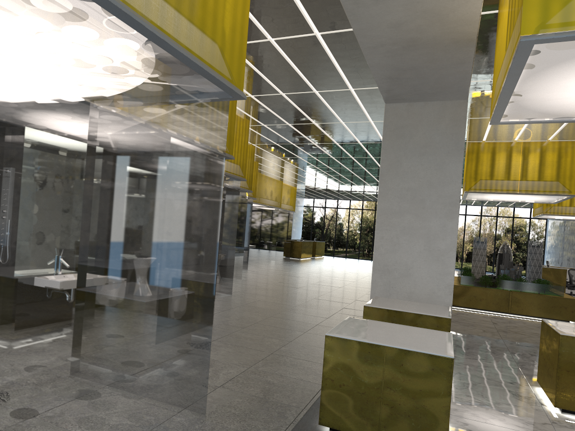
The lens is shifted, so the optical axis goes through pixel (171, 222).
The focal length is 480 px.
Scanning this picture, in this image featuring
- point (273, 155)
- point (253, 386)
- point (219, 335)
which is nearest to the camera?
point (253, 386)

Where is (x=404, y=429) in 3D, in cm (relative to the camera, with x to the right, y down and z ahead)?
(247, 220, 509)

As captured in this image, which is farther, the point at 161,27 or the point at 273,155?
the point at 273,155

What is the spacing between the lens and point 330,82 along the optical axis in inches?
447

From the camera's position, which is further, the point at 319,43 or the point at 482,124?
the point at 482,124

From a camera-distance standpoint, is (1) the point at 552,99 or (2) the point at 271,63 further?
(2) the point at 271,63

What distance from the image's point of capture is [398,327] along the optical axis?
6.28m

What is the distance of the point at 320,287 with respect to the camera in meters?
20.6

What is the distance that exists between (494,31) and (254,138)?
1140 cm

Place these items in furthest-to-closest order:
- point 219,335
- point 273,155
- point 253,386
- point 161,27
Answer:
point 273,155, point 219,335, point 253,386, point 161,27

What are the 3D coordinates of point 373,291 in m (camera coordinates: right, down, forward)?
(4.60, 1.56, 10.89)

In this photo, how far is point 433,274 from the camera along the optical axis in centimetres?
1031

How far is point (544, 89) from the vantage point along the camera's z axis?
548 cm

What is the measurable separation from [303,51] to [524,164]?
11275mm

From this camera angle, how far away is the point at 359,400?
532 cm

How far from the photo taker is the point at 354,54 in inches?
375

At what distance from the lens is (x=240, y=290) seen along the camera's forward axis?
1728 cm

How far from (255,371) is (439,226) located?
559cm

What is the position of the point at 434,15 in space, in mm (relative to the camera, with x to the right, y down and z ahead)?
(3574, -2801, 6487)

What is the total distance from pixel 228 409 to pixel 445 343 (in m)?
2.67

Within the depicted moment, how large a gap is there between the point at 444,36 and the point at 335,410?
18.5ft

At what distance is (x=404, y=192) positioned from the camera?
1065 cm

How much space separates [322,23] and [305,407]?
6214mm
